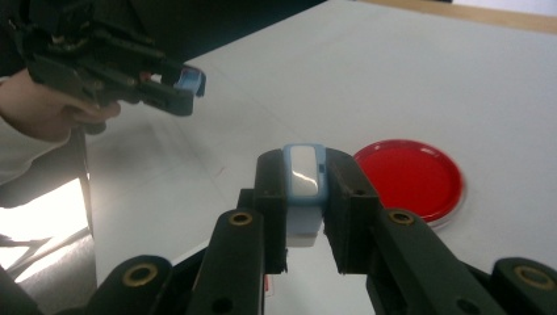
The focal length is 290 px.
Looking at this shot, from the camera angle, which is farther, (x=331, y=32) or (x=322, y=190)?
(x=331, y=32)

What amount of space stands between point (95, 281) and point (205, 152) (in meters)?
0.99

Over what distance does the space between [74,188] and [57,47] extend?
141.4 centimetres

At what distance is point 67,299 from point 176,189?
1.03m

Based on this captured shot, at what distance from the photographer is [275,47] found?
0.44m

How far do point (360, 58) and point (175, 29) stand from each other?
928mm

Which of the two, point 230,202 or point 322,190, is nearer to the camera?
point 322,190

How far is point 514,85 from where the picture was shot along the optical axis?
0.26 m

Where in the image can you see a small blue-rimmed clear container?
(304,177)

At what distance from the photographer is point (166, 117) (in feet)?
1.17

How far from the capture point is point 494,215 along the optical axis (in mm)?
179

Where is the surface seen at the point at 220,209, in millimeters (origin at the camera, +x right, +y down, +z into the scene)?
(-47, 42, 231)

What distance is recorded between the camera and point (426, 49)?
0.34 m

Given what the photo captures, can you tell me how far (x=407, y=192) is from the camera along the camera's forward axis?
191 mm

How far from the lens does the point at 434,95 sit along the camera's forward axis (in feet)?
0.92

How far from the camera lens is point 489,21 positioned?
397mm

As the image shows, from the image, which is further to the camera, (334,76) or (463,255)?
(334,76)

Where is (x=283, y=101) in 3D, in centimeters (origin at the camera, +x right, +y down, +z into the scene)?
(0.6, -6.4, 32.8)
